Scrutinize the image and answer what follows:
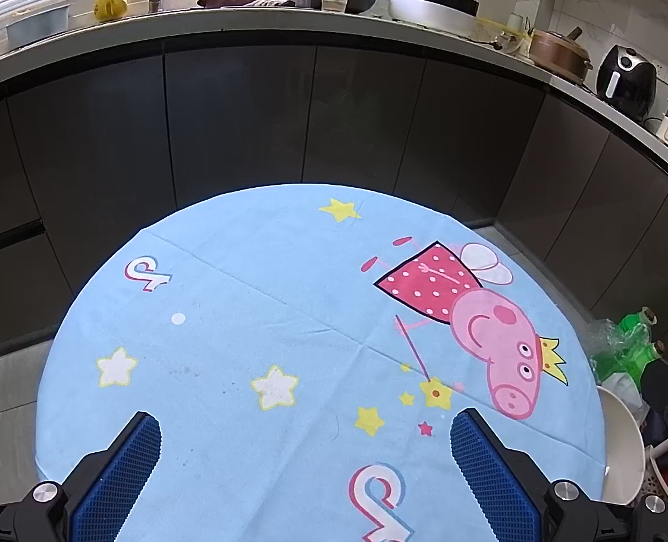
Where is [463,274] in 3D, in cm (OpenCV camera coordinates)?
(15.1, 0.2, 40.9)

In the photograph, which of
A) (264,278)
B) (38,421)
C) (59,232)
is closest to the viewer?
(38,421)

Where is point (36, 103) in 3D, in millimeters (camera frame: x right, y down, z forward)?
(-563, -358, 479)

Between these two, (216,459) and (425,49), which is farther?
(425,49)

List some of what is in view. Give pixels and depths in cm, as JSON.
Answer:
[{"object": "light blue cartoon-pig cloth", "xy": [257, 298], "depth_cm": 33.7}]

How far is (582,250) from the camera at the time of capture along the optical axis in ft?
4.029

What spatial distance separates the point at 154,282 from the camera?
330 mm

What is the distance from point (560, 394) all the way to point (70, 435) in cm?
44.0

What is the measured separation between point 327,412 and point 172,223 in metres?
0.288

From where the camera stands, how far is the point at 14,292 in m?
0.680

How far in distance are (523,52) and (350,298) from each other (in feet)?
5.937

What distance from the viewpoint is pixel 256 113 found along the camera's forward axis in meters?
0.771

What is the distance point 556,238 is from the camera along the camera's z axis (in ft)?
4.370

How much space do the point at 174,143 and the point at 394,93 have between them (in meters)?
0.579

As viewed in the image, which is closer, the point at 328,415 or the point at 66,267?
the point at 328,415

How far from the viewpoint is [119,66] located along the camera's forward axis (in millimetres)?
541

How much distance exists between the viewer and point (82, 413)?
0.715 ft

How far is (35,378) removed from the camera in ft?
2.443
